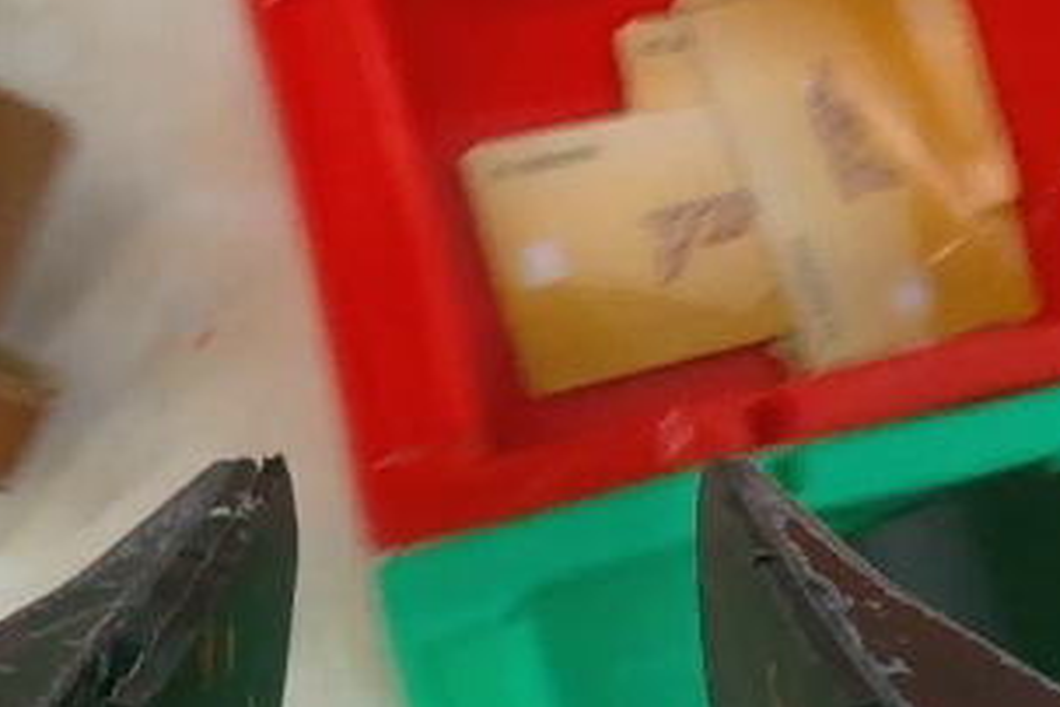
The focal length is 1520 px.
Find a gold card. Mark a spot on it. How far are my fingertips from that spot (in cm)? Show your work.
Where the fingertips would meet: at (484, 496), depth ≈ 14.9 cm
Gold card: at (613, 204), depth ≈ 32.1 cm
Ahead = object depth - fingertip depth = 32.1 - 14.9 = 17.2 cm
Right of the fingertips ≈ 2.3 cm
Down from the fingertips ≈ -3.8 cm
Straight-line distance = √(ahead² + right² + down²) = √(17.2² + 2.3² + (-3.8)²) = 17.8 cm
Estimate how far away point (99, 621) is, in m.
0.099
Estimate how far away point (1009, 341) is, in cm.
25.7
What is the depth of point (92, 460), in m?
0.287
